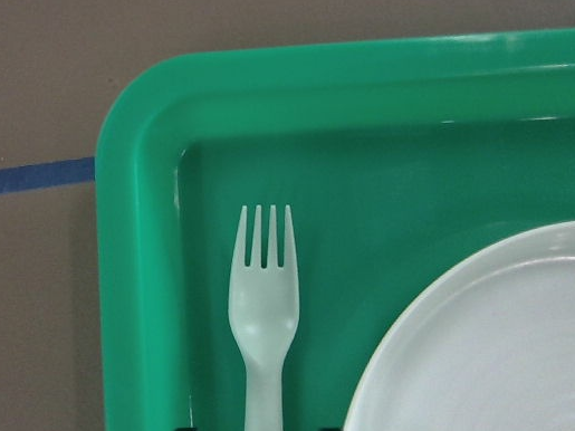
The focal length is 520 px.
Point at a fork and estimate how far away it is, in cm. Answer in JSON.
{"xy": [262, 308], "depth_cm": 18.8}
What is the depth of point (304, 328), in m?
0.19
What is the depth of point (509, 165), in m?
0.20
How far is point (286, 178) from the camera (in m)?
0.20
